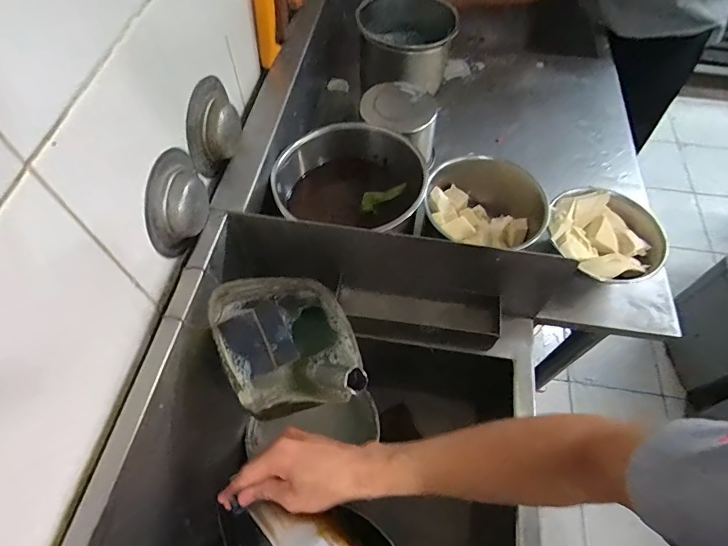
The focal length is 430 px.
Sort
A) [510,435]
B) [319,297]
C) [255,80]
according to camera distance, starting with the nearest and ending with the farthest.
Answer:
[510,435] < [319,297] < [255,80]

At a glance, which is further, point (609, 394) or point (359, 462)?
point (609, 394)

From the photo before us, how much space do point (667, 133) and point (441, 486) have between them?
2.15 m

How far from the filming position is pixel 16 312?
0.26 m

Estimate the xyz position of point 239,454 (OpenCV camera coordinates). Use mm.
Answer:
(-177, 257, 605)

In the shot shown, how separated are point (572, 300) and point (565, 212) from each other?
0.397 feet

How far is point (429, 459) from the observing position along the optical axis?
1.295 ft

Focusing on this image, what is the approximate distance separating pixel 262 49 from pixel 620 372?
1.43 m

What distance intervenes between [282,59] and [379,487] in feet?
1.85

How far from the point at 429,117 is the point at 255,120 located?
0.857 ft

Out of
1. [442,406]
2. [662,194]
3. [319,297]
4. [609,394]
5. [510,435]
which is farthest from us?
[662,194]

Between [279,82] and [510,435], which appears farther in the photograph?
[279,82]

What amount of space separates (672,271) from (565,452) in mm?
1683

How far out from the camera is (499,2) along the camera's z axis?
1.21 m

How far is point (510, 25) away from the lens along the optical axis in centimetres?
120.9

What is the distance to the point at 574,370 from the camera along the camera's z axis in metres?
1.42

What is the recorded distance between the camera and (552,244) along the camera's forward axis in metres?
0.56

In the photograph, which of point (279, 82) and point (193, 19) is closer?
point (193, 19)

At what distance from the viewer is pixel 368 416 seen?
0.63m

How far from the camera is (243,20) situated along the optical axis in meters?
0.53

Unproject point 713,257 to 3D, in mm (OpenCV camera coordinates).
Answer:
(1364, -59, 1668)

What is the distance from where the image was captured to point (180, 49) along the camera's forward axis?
41.3cm

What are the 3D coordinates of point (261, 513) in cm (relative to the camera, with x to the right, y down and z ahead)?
(-9.6, 22.5, 40.0)
